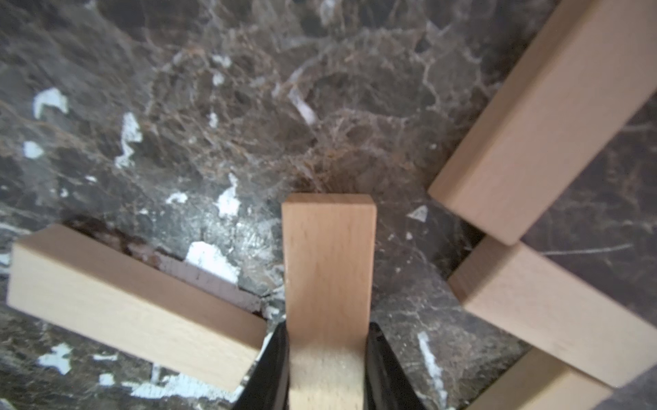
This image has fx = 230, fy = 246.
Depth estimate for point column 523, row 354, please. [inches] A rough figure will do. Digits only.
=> 4
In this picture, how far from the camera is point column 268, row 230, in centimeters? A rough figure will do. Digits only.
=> 9
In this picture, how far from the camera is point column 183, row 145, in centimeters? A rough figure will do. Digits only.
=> 8
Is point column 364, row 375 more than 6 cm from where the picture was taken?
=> Yes
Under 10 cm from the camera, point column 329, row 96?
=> Yes
